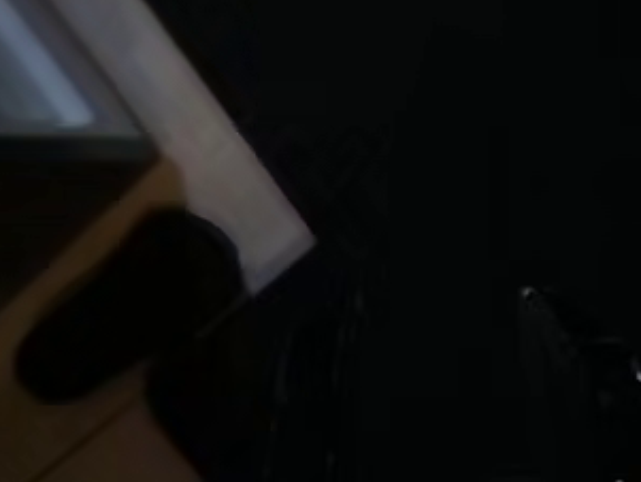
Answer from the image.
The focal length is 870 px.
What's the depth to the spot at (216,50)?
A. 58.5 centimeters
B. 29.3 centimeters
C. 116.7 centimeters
A
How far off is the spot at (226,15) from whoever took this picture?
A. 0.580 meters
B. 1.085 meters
A
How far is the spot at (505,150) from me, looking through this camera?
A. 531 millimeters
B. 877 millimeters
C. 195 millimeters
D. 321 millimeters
A
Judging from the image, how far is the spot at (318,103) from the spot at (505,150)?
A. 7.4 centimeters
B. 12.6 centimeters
B
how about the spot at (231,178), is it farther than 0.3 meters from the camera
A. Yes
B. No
A
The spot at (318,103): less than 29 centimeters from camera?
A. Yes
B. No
B
